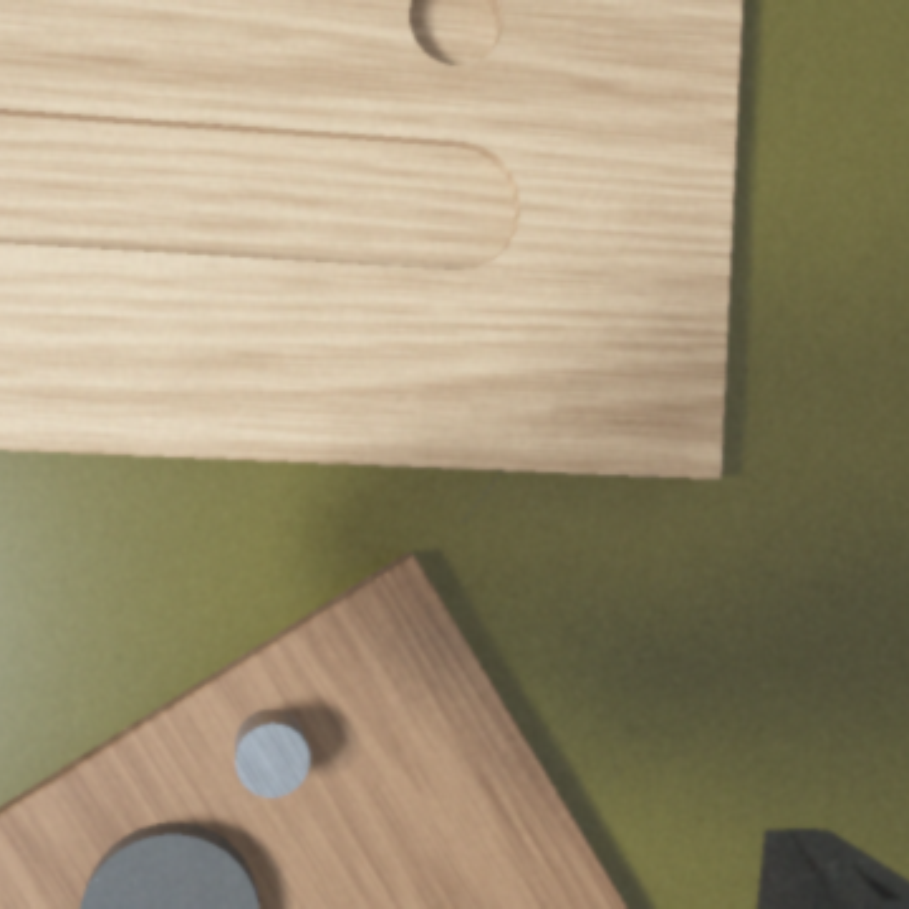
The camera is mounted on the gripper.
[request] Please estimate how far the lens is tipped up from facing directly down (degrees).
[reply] roughly 10 deg
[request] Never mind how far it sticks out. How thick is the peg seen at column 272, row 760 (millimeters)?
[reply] roughly 13 mm
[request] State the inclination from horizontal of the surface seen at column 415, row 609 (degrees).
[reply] roughly 0 deg
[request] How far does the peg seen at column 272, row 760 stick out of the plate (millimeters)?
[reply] roughly 12 mm
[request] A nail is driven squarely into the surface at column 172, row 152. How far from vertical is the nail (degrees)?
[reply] roughly 0 deg
